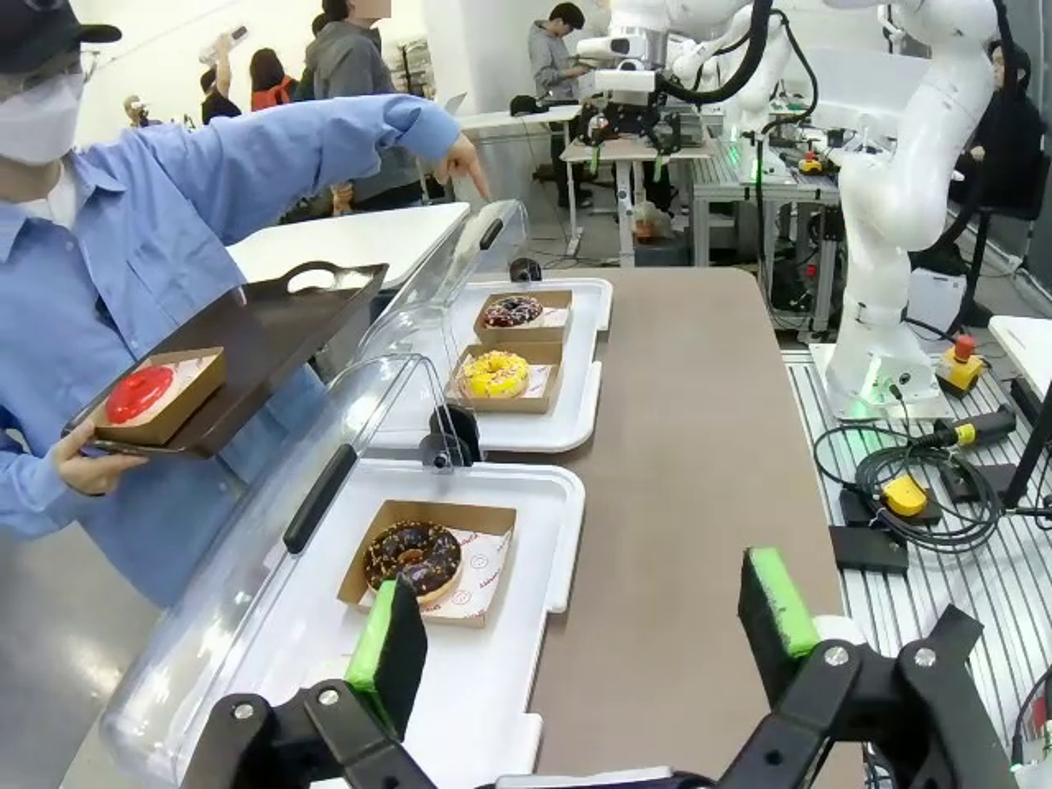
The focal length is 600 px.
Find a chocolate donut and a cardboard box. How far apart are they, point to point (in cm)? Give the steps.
Chocolate donut: at (418, 549), depth ≈ 54.4 cm
Cardboard box: at (538, 354), depth ≈ 83.5 cm
Gap in the image plane ≈ 23.8 cm
Depth gap = 83.5 − 54.4 = 29.1 cm
Total distance = √(gap in the image plane² + depth gap²) = √(23.8² + 29.1²) = 37.6 cm
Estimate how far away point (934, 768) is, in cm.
6.4
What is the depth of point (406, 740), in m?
0.40
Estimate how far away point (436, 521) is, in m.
0.59
